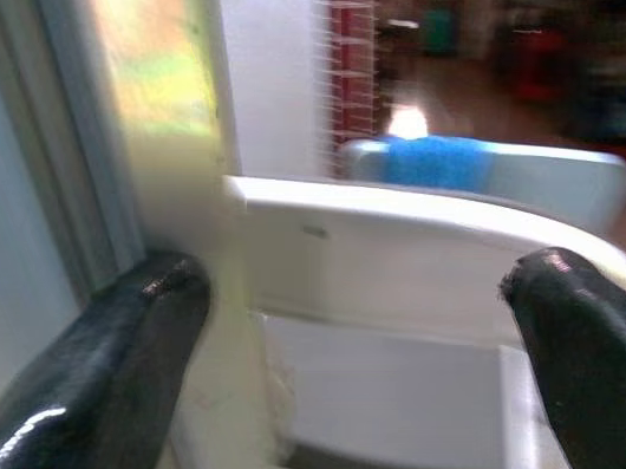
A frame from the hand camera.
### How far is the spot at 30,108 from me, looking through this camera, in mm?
Around 82 millimeters.

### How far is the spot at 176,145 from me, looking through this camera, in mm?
Around 99 millimeters.

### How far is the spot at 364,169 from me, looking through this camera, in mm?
Around 689 millimeters.

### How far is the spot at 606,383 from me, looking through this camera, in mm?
Around 68 millimeters.

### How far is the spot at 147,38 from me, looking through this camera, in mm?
Around 91 millimeters.

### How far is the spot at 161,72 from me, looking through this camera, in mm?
Around 94 millimeters.

